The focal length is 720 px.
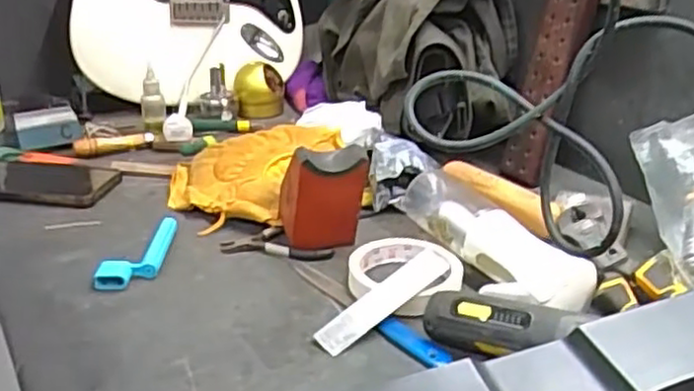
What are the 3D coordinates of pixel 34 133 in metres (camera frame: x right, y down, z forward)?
(-0.372, -0.073, 0.859)

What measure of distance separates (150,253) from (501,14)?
0.476 m

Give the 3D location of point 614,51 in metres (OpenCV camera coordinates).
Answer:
(0.274, -0.147, 0.732)

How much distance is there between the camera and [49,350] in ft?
1.714

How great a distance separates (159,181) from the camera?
0.798 m

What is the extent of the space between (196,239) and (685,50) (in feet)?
1.614

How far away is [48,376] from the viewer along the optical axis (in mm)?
502

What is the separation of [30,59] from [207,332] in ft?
2.009

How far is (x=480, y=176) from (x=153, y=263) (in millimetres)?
316

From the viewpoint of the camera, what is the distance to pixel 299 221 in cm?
65.4

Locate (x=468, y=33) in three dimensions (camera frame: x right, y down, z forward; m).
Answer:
(0.140, -0.187, 0.826)

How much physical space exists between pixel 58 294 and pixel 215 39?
1.688ft

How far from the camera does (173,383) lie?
0.487 m

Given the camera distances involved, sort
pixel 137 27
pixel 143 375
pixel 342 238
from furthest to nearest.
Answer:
pixel 137 27 → pixel 342 238 → pixel 143 375

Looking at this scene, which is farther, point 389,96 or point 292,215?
point 389,96

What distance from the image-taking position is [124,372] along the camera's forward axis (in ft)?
1.631

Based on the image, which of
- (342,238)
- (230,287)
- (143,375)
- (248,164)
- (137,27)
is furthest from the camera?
(137,27)

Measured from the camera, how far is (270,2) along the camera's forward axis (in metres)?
1.027

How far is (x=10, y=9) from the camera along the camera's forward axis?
0.947 metres

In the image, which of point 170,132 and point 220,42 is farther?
point 220,42

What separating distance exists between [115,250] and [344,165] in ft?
0.717

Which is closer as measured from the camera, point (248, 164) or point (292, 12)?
point (248, 164)

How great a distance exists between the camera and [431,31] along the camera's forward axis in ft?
2.639
